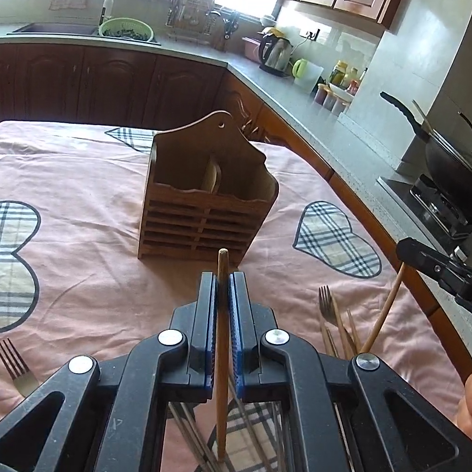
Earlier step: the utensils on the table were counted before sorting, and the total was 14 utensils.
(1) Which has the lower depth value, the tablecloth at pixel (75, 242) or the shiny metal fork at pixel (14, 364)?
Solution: The shiny metal fork.
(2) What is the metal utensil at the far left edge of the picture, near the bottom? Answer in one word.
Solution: Fork
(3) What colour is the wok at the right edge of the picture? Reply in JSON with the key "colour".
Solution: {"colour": "black"}
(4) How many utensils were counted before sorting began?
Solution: The count before sorting was 14 utensils.
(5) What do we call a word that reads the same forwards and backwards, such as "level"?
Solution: A palindrome
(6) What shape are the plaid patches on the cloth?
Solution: The plaid patches are heart-shaped.
